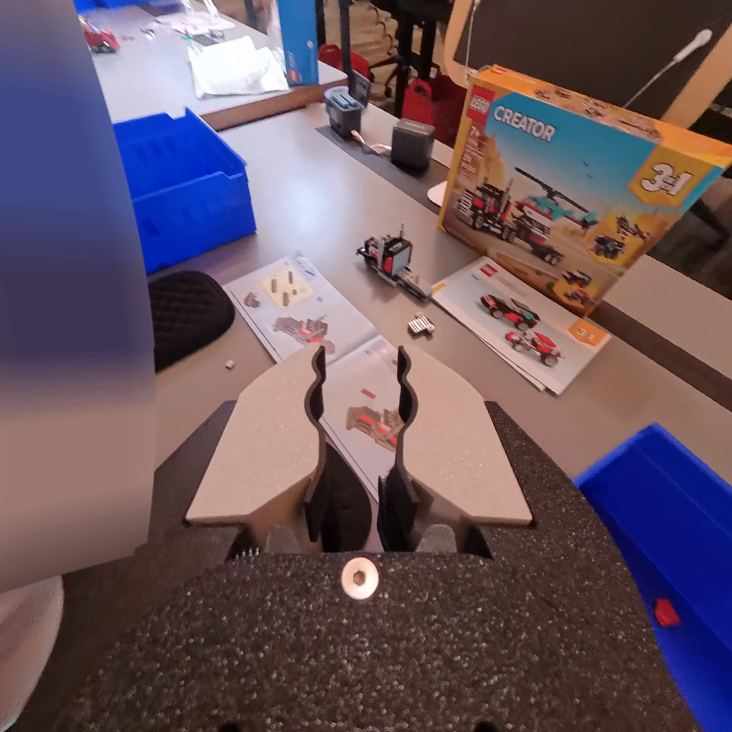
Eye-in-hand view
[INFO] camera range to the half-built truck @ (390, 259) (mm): 400
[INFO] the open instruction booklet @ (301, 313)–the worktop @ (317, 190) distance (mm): 292
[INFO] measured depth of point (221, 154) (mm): 457
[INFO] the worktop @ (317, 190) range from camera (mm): 559
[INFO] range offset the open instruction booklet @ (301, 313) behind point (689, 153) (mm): 146
